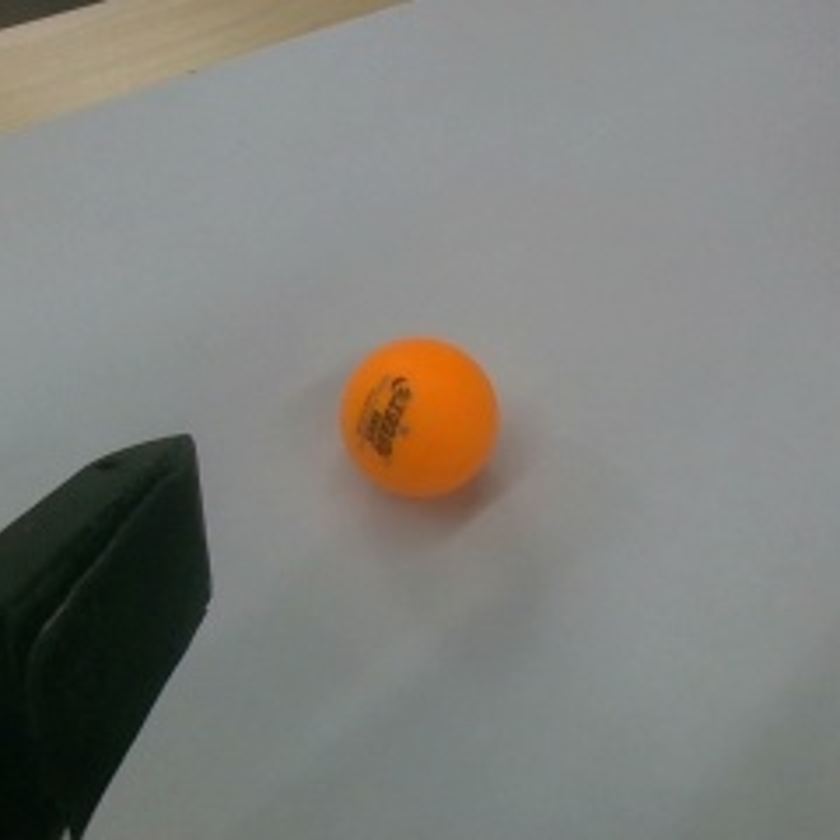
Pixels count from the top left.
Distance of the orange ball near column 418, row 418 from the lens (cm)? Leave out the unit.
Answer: 17.6
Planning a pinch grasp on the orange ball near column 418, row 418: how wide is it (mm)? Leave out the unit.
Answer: 38
